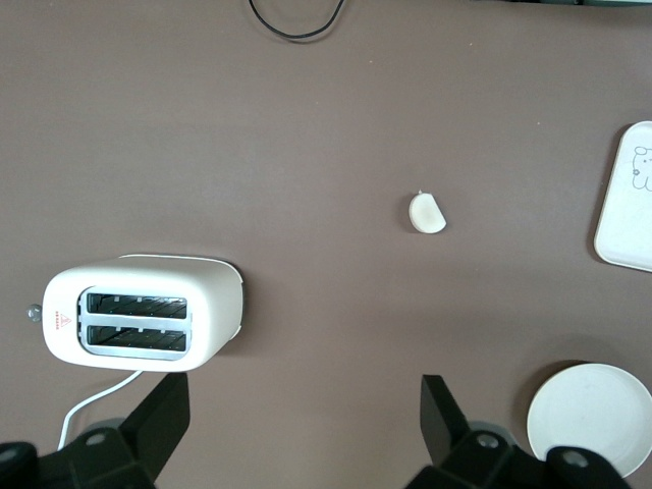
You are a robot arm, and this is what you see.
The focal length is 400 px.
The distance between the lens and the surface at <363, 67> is 614mm.
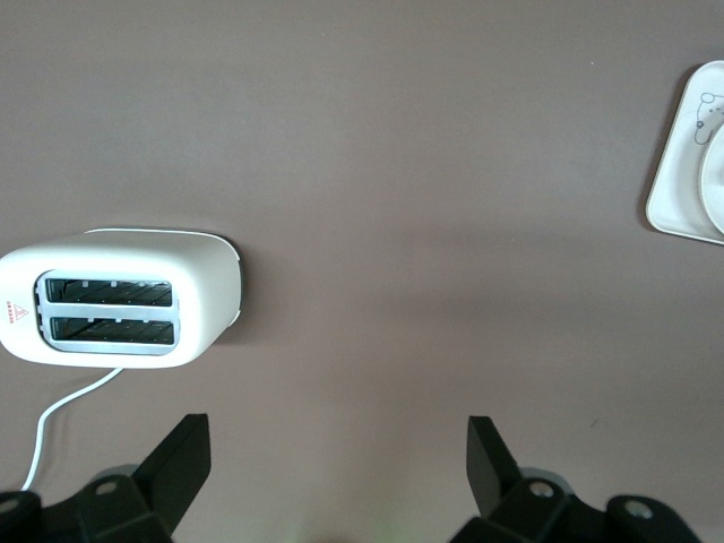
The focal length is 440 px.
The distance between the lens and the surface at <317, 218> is 593mm.
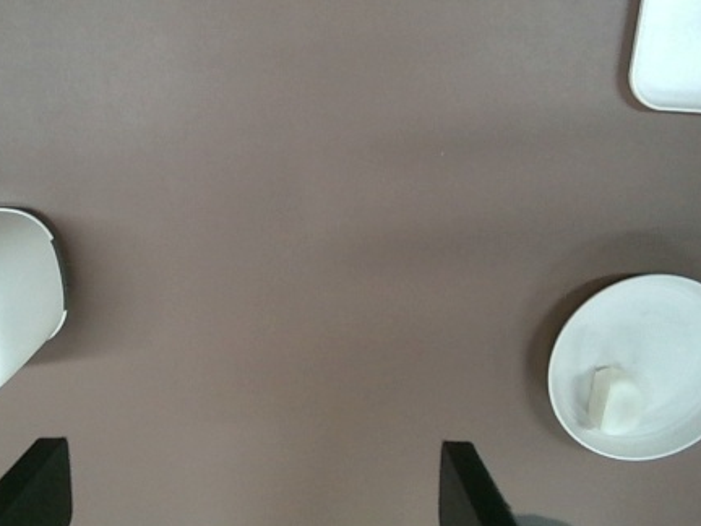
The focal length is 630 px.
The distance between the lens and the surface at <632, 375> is 684mm.
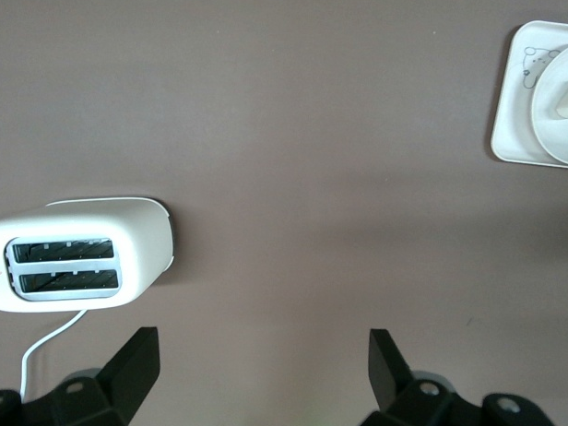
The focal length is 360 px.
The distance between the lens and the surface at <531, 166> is 612mm.
